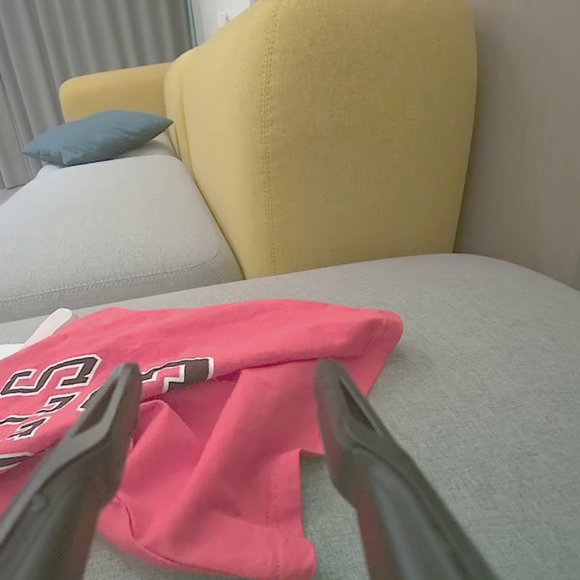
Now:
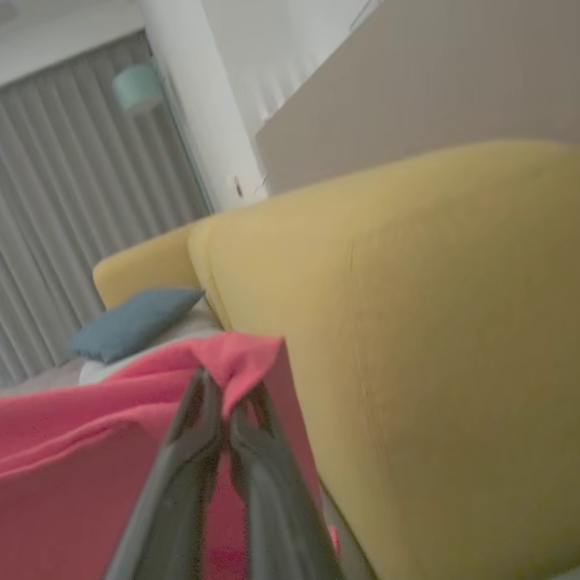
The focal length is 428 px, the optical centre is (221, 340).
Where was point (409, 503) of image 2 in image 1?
[275, 206]
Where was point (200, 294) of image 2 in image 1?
[167, 123]
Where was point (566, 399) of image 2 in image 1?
[387, 152]
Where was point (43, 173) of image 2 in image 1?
out of view
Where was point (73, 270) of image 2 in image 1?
[37, 85]
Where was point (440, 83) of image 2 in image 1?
out of view
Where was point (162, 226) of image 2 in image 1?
[141, 61]
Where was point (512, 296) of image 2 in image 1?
[368, 60]
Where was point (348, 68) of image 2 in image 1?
out of view
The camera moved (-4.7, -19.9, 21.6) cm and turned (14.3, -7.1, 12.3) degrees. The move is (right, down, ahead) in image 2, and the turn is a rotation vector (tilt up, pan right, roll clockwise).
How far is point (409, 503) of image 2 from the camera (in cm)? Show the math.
Match in image 1: (275, 206)
Lens distortion: small
Without the rotation = (275, 206) rotated by (-14.3, 7.1, -12.3) degrees = (308, 301)
Disparity in y = 301 - 503 = -202 px
Pixels from centre = 301 - 340 = -39 px
Depth = (focal length × move down - pixels from centre × move ahead) / disparity = (428 × (-19.9) - (-39) × 21.6) / (-202) = (-8517.2 - (-842.4)) / (-202) = -7674.8 / (-202) = 38.0 cm
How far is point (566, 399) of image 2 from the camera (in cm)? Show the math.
Match in image 1: (387, 152)
Lens distortion: too large to triangulate
Depth by eye ≈ 34.8 cm
